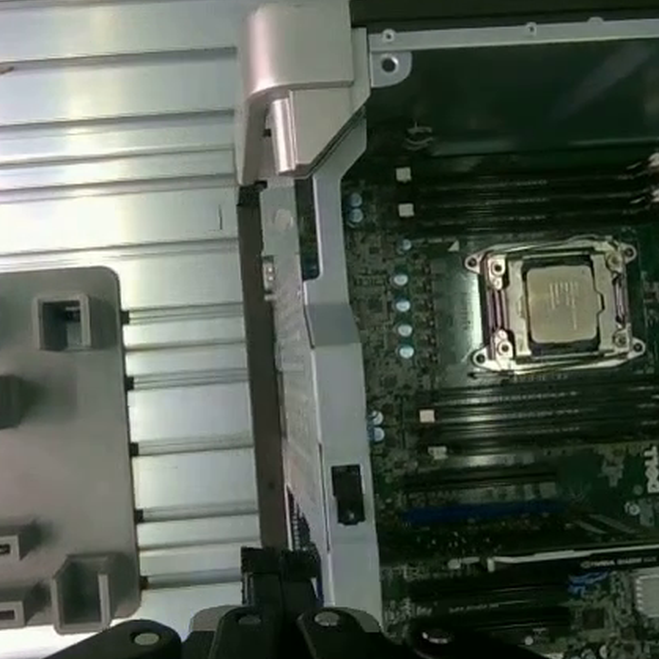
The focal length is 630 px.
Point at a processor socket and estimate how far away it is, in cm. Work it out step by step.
Location: (557, 294)
Opposite edges: (484, 311), (628, 299)
Size in pixels = √((628 - 484)² + (311 - 299)²) = 144 px
True size ≈ 8.6 cm
Depth = focal length · true size / size in pixels = 630 · 8.6 / 144 = 37.6 cm
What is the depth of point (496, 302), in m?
0.356
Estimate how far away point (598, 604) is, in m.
0.356
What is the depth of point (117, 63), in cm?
38.1
